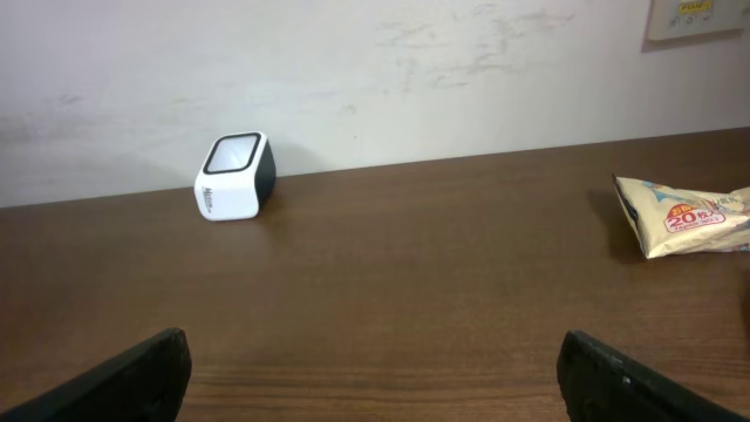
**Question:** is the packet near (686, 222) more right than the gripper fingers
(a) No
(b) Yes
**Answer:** (b) Yes

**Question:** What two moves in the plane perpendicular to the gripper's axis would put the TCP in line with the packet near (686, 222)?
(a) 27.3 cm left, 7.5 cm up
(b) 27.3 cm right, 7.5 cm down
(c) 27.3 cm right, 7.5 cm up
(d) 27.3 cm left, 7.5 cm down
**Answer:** (b) 27.3 cm right, 7.5 cm down

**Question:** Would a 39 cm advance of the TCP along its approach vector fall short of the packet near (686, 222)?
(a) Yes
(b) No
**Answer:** (b) No

